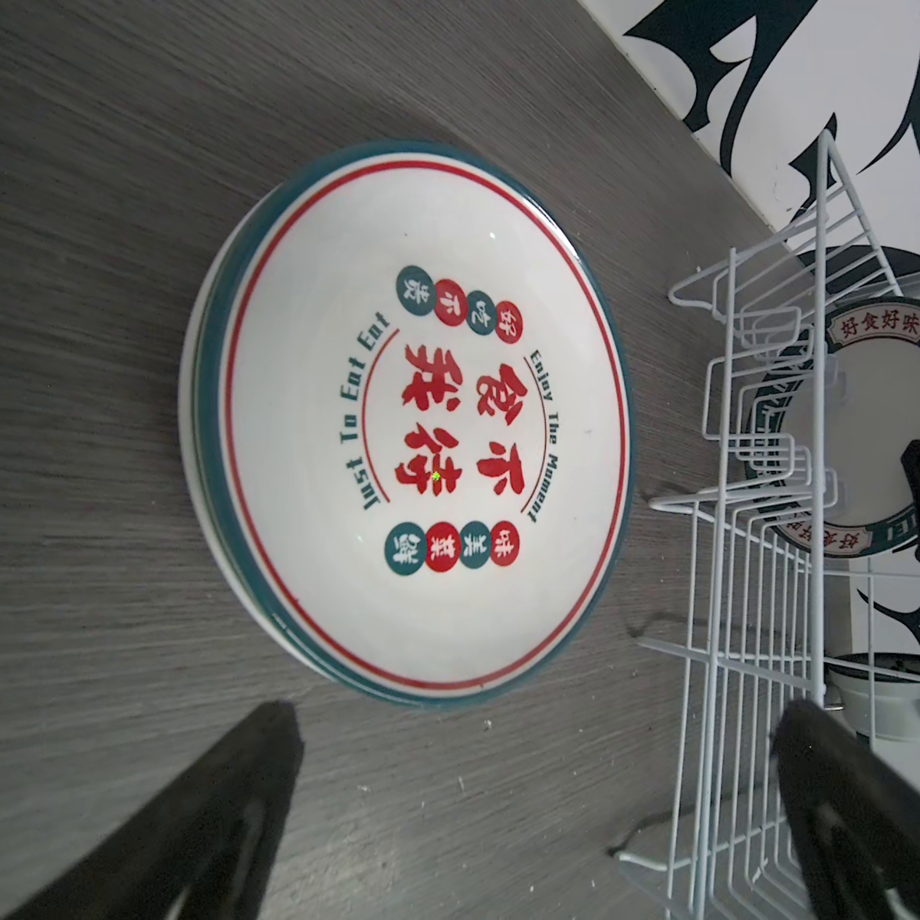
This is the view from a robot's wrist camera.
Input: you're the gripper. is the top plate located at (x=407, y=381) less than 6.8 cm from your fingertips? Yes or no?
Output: No.
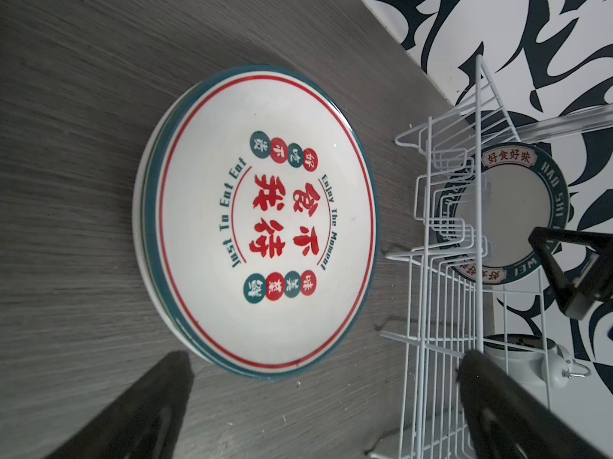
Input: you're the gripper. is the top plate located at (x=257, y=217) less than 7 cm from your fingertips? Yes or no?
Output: No.
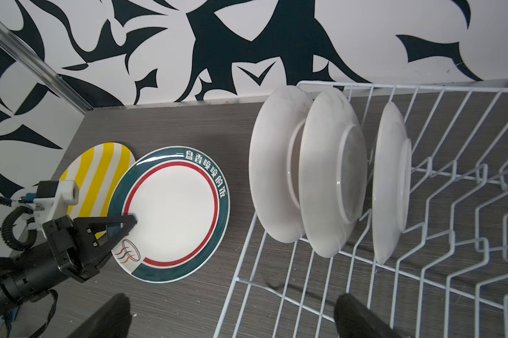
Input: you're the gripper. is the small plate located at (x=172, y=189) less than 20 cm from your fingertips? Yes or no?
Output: No.
